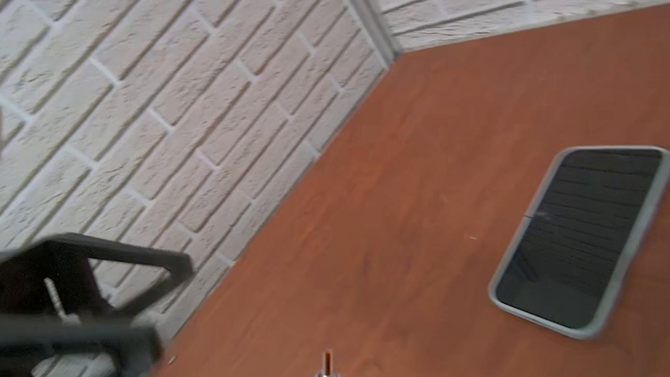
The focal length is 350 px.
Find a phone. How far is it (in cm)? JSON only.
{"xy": [594, 206], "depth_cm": 26.9}
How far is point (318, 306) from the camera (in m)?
0.415
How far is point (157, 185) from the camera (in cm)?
58.0
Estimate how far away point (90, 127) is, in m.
0.516
